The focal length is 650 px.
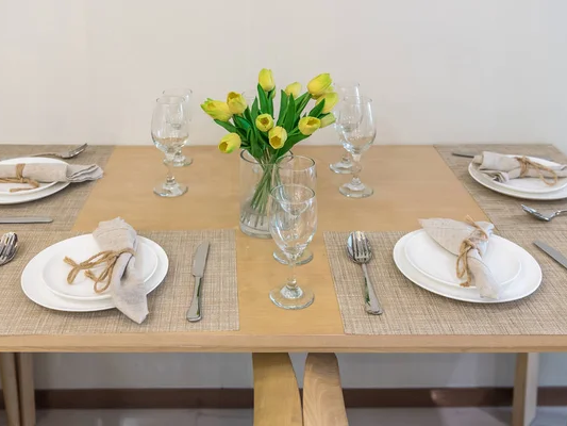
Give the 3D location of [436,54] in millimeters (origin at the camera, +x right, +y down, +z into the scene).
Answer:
(386, -398, 1656)

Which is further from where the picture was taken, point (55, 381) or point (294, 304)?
point (55, 381)

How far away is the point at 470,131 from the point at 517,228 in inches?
19.9

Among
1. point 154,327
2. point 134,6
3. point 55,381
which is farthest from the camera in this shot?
point 55,381

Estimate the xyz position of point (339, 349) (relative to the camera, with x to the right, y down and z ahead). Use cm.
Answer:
(9, 21, 100)

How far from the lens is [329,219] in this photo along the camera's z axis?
1.34m

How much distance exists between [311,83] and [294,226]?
315 millimetres

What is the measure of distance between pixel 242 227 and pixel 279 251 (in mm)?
112

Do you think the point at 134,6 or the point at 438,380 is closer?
the point at 134,6

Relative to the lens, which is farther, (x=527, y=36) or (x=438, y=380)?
(x=438, y=380)

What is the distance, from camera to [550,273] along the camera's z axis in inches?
45.5

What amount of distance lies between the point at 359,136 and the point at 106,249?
594mm

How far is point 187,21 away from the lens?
1594 mm

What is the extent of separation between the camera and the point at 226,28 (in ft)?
5.26

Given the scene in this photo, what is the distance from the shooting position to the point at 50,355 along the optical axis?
6.28ft

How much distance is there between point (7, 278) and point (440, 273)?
2.44 feet

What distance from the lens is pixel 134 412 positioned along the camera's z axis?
1976mm

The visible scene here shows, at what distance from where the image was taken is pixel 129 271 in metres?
1.07

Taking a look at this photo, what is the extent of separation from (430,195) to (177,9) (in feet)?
2.46

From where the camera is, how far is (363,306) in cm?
107

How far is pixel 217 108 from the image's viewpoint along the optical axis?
3.94 ft

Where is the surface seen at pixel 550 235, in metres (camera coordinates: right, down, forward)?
(0.52, 0.04, 1.27)

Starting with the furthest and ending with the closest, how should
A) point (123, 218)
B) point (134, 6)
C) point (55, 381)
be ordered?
point (55, 381), point (134, 6), point (123, 218)
